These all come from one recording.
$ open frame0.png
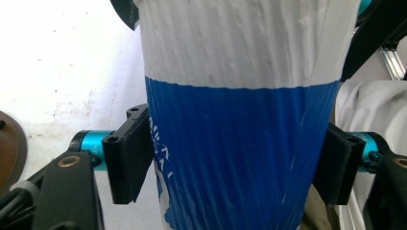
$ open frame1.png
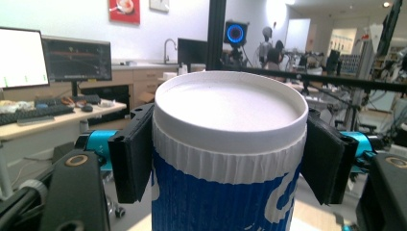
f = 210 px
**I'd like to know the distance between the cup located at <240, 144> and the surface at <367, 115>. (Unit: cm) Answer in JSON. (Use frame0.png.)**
{"estimate_cm": 29.8}

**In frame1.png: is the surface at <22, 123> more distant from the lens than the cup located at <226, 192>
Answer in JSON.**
{"estimate": true}

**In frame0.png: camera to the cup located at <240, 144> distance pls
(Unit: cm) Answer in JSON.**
{"estimate_cm": 5.4}

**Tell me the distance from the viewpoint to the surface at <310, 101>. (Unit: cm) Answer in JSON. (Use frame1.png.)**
{"estimate_cm": 147.9}

